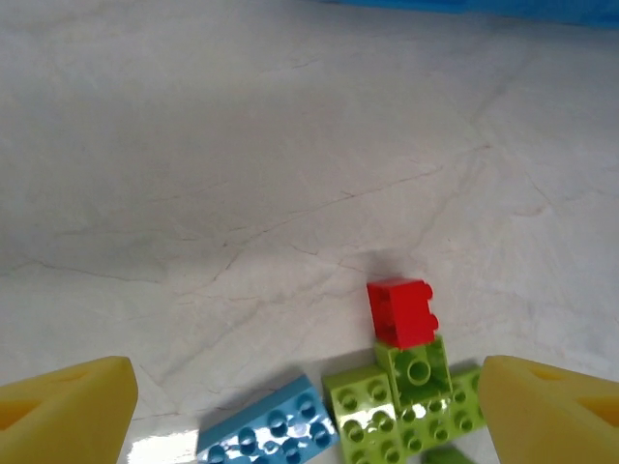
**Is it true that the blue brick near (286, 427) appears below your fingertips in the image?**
Yes.

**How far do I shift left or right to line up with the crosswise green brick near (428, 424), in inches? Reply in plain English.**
I'd say 3 inches right.

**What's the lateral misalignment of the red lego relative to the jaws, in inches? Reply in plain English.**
2 inches right to line up with the red lego.

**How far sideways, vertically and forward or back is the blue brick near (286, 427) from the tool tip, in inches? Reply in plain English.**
0 inches left, 4 inches down and 2 inches forward to reach the blue brick near (286, 427).

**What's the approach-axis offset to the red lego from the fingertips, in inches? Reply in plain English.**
3 inches or so.

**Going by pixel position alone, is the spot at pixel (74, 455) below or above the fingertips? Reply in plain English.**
In the camera image, the spot at pixel (74, 455) is below the fingertips.

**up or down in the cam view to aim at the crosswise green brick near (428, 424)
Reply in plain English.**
Move down in the image.

